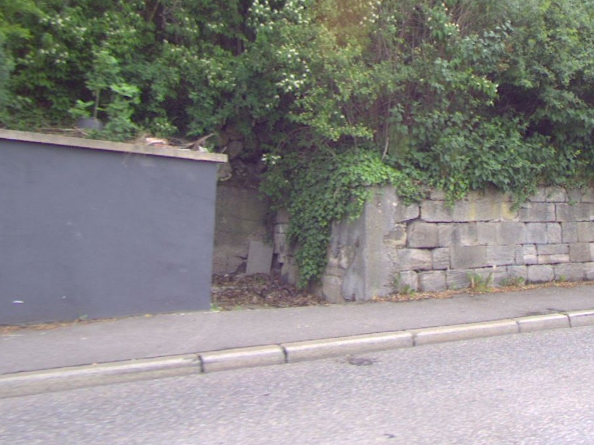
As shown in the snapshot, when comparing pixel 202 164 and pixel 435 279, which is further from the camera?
pixel 435 279

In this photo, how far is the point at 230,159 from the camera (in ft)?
34.8

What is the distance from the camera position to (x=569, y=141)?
9.75m

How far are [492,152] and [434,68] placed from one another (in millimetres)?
1604

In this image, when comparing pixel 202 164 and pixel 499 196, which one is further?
pixel 499 196

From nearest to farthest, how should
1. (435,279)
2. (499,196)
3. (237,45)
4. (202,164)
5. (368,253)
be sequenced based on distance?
(202,164)
(368,253)
(435,279)
(499,196)
(237,45)

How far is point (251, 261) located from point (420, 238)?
2.95 metres

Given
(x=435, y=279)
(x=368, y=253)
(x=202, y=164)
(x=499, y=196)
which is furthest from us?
(x=499, y=196)

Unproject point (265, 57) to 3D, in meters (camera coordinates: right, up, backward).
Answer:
(-0.44, 2.24, -8.93)

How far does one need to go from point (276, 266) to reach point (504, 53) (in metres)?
4.55

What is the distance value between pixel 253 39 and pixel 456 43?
10.0 ft

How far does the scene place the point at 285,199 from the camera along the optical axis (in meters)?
9.49

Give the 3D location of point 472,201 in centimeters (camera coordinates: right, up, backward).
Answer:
(245, 28, -882)

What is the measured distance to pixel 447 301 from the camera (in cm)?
745

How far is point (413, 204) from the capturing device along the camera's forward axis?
829cm

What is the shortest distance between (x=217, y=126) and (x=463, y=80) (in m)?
3.96

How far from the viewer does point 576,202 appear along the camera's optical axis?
9930mm

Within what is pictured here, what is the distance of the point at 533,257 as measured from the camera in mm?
9350

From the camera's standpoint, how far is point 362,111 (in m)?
8.92

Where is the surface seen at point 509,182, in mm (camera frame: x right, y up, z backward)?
(3093, 563, -9194)

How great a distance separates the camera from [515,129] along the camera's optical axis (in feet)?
29.4

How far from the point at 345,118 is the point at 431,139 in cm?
119

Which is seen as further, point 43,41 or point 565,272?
point 565,272
